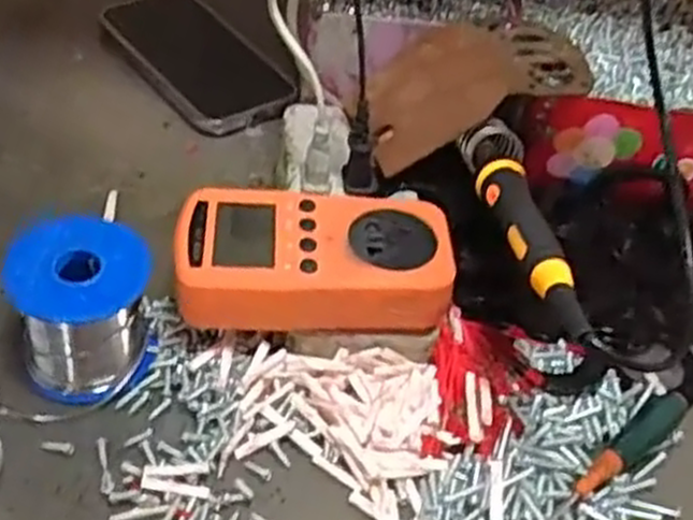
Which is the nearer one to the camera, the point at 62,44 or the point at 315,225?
the point at 315,225

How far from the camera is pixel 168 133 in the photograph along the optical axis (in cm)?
54.6

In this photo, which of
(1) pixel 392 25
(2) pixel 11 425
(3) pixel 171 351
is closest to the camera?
(2) pixel 11 425

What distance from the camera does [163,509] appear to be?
0.358 meters

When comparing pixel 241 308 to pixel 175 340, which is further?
pixel 175 340

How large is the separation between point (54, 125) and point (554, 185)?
0.310 meters

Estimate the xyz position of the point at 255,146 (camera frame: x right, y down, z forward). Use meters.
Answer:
(-0.059, -0.073, 0.549)

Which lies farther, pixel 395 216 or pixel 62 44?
pixel 62 44

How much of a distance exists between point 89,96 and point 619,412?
1.247 ft

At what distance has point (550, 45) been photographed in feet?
1.658

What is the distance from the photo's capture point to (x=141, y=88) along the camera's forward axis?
0.575 m

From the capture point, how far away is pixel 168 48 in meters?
0.617

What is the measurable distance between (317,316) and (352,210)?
60 millimetres

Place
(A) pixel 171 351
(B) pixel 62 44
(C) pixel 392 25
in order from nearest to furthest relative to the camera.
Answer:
(A) pixel 171 351 < (C) pixel 392 25 < (B) pixel 62 44

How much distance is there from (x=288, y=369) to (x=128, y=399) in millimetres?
77

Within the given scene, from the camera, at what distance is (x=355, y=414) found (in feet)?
1.287

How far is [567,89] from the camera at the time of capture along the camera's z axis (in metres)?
0.479

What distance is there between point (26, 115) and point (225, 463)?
28.0cm

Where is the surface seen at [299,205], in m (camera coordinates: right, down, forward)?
(-0.023, -0.026, 0.412)

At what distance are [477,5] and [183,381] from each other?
30.1 centimetres

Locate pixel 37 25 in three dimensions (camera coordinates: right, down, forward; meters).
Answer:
(-0.224, -0.170, 0.611)

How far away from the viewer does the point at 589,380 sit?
1.407 ft

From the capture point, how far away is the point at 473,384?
0.415 metres
